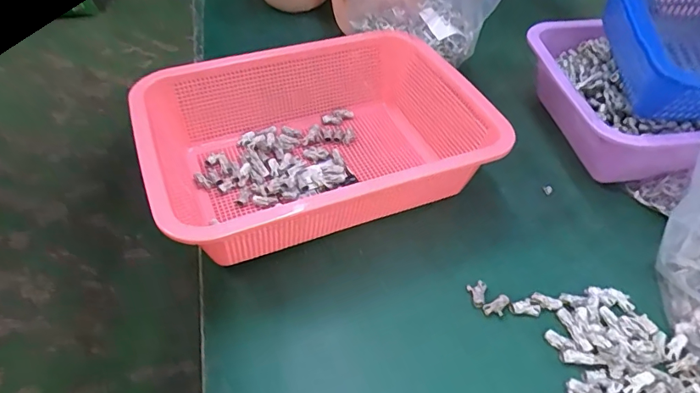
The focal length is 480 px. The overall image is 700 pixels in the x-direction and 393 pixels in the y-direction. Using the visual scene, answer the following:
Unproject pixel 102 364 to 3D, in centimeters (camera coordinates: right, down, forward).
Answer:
(-53.9, 36.6, 103.9)

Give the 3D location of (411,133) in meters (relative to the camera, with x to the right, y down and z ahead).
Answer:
(0.066, -0.068, 0.515)

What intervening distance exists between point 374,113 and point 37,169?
1156 millimetres

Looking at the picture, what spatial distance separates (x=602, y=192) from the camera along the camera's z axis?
0.474 metres

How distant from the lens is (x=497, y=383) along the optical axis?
0.341m

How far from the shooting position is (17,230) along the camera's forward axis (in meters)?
1.284

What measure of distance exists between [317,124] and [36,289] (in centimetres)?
103.3

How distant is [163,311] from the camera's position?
112.0 cm

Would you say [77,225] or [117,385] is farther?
[77,225]

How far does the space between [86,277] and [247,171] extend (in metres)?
0.956

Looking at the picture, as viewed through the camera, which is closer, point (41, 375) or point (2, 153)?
point (41, 375)

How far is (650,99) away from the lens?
0.417 metres

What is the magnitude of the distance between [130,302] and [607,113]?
1.074m

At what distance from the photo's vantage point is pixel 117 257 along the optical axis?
48.03 inches

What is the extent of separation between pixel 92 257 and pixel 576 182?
116.7 cm

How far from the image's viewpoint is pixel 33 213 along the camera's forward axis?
1.349 meters

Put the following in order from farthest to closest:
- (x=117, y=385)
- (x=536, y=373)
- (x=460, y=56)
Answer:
(x=117, y=385)
(x=460, y=56)
(x=536, y=373)

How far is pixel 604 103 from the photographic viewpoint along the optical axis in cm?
47.7

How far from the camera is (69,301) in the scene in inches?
45.54

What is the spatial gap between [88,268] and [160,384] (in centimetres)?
38.1

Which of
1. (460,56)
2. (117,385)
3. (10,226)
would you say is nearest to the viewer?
(460,56)

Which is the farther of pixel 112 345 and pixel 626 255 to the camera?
pixel 112 345

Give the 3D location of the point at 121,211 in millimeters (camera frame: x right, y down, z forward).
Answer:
(-642, 42, 1344)
